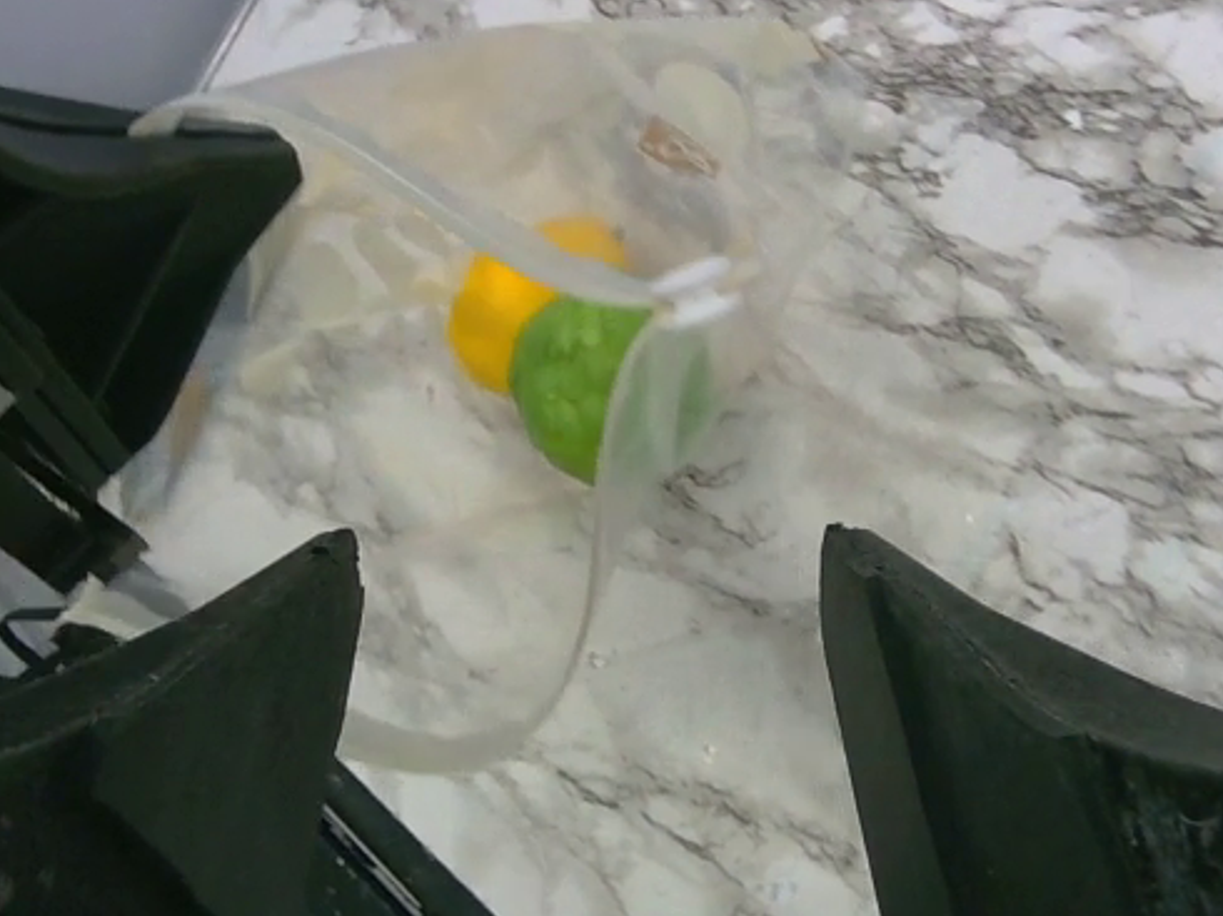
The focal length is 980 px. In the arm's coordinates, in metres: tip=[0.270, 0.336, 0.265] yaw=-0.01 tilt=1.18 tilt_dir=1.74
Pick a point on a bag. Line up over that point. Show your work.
Bag: pixel (500, 320)
Where the gripper would land: (877, 641)
Error right in the image: about -0.123 m
Error up in the image: about 0.124 m
Image right, in the arm's axes = (cos(yaw), sin(yaw)) = (cos(-0.01), sin(-0.01)) = (1.000, -0.010)
Image up, in the arm's axes = (-sin(yaw), cos(yaw)) = (0.010, 1.000)
Move = error right * image right + error up * image up = -0.123 * (1.000, -0.010) + 0.124 * (0.010, 1.000) = (-0.122, 0.125) m
Target = tip + move = (0.270, 0.336) + (-0.122, 0.125) = (0.148, 0.461) m
Distance to move = sqrt((-0.122)^2 + 0.125^2) = 0.175 m
Already lined up (within 0.02 m)? 0.175 >= 0.02, so no
